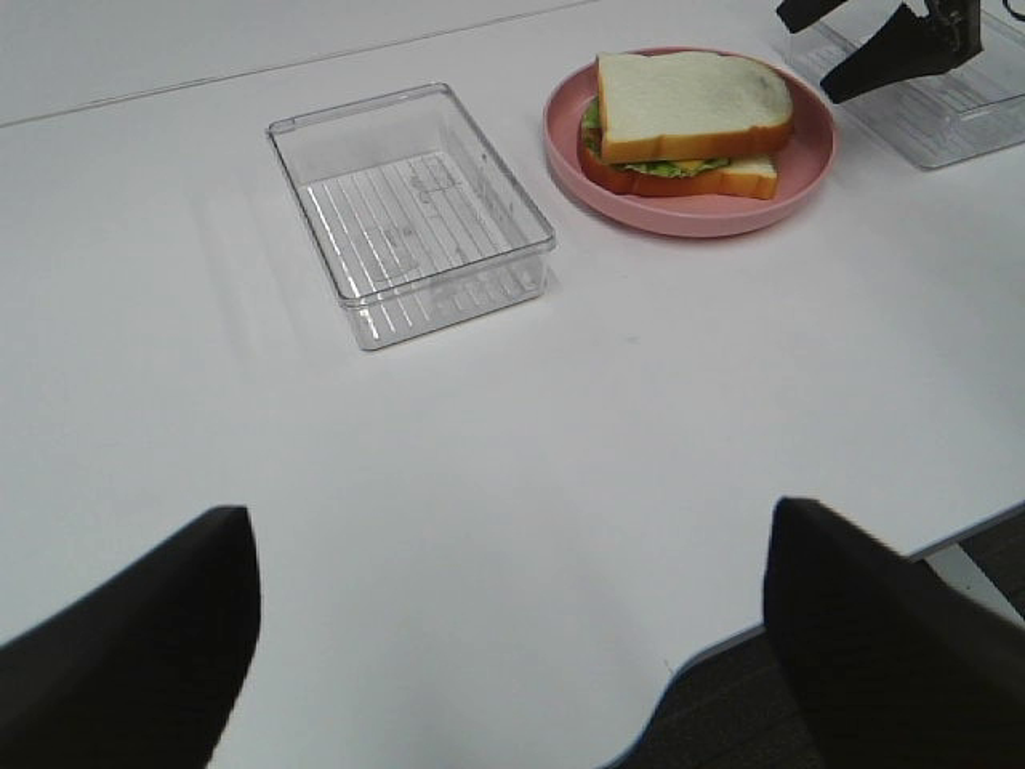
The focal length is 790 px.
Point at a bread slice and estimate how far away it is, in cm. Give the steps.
Location: (681, 104)
Edge pixels: (600, 109), (789, 100)
Span in pixels = sqrt((789 - 600)**2 + (109 - 100)**2) = 189 px
Actual span ~ 13.1 cm
Depth = focal length * actual span / span in pixels = 790 * 13.1 / 189 = 54.8 cm
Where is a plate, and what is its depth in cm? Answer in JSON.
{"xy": [806, 159], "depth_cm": 56.7}
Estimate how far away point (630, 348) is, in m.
0.47
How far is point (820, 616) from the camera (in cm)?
10.3
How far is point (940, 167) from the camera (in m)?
0.59
